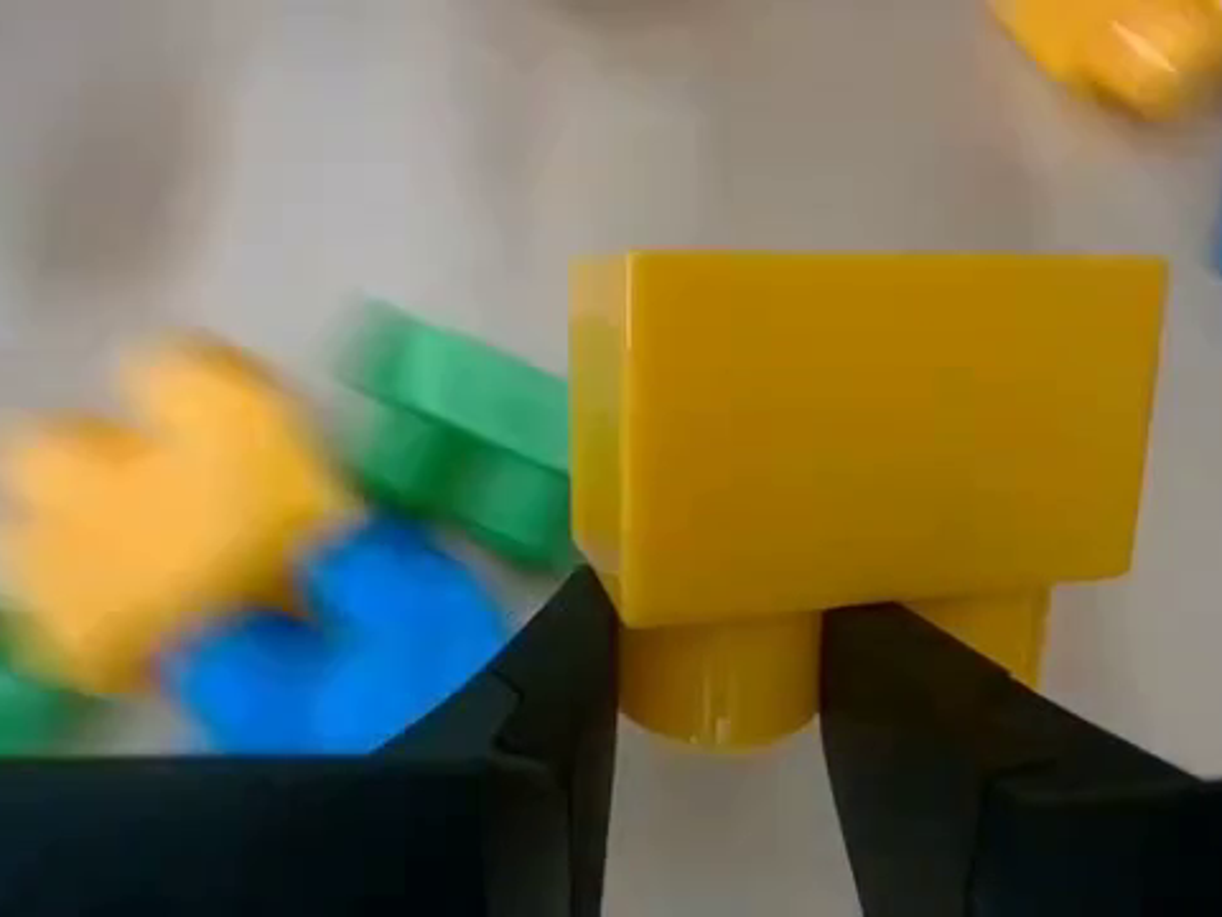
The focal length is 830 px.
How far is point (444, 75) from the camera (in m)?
0.240
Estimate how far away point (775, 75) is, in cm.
24.4
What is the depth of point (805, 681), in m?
0.093
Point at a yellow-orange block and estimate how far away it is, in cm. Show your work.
Position in the image: (164, 513)
Opposite edges: (12, 598), (300, 421)
Size in the image = sqrt((300 - 12)^2 + (598 - 421)^2) = 338 px
True size ≈ 6.5 cm
Depth = focal length * true size / size in the image = 830 * 6.5 / 338 = 16.0 cm
